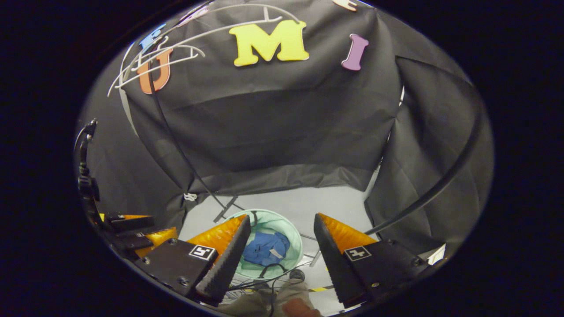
Need depth of the point at (196, 131) from the camera. Roughly is fine.
About 28 inches.

Answer this for the image: the point at (350, 77) closer to the camera than the point at (391, 210)? (Y/N)
Y.

From where this photo was taken, how far away is the point at (312, 206)? Roughly is fine.
The camera is 42 inches from the point at (312, 206).

What depth does the camera see the point at (328, 149) at? Roughly is fine.
Looks like 41 inches.

Which would the camera see as farther away: the point at (369, 253) or the point at (270, 141)?
The point at (270, 141) is the more distant one.

